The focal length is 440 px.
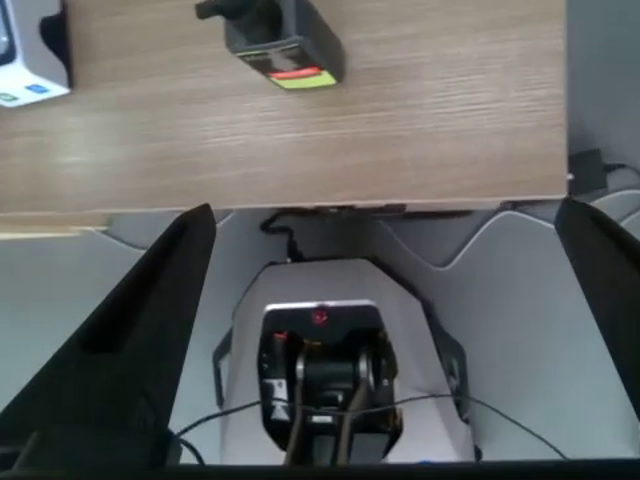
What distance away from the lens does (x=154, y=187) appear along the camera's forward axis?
0.462m

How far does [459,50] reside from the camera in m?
0.371

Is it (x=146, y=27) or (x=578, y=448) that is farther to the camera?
(x=578, y=448)

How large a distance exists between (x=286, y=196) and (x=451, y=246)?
747 mm

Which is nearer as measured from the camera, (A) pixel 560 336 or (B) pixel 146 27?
(B) pixel 146 27

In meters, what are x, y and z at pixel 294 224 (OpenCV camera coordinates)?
(-0.067, -0.041, 1.167)

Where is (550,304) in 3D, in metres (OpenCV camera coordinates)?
(0.549, 0.155, 1.003)

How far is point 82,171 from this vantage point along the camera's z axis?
49.4 centimetres

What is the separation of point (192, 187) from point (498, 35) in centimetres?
31.8

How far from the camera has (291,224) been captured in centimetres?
116.7

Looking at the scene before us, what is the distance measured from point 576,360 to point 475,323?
0.244 meters

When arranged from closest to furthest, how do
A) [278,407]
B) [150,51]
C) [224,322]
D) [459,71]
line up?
[459,71], [150,51], [278,407], [224,322]

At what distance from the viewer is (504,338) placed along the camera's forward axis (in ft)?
3.396

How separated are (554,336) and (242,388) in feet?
2.397

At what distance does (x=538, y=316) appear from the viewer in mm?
1011

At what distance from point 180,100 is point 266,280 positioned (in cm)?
59.8

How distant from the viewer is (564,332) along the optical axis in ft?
3.253

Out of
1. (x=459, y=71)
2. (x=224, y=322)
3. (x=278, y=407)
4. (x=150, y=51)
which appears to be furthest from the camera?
(x=224, y=322)

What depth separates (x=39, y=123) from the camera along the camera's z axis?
51.6 centimetres

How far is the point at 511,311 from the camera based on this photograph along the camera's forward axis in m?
1.030

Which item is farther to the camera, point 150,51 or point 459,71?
point 150,51

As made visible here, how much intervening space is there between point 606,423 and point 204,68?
1.113m

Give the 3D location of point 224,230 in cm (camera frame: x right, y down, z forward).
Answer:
(-26.1, -2.8, 122.3)
